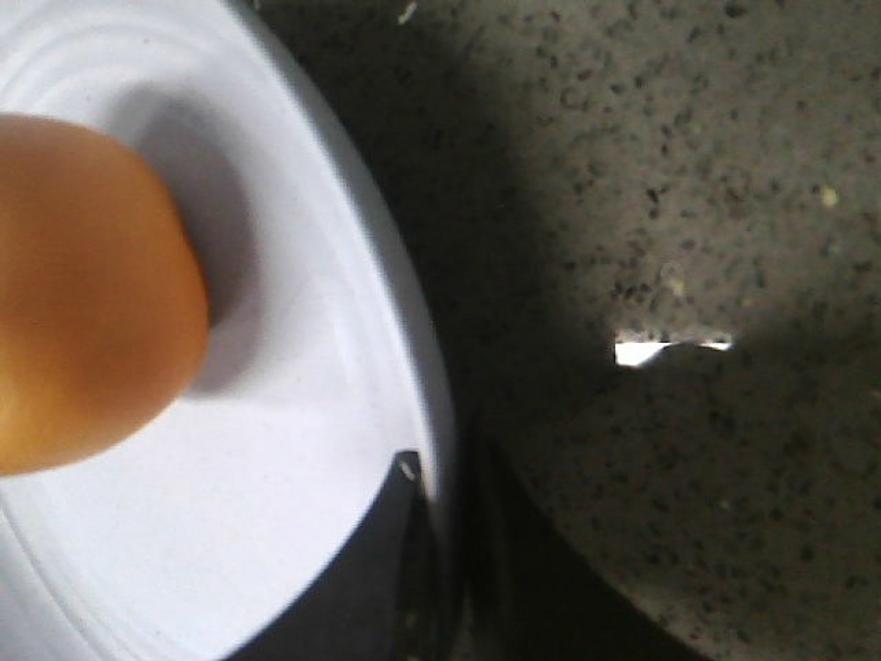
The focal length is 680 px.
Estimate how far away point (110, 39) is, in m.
0.157
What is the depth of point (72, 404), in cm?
12.2
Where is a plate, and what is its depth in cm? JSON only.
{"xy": [157, 550], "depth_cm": 18.8}
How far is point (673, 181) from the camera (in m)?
0.116
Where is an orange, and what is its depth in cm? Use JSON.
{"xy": [102, 289], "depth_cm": 12.4}
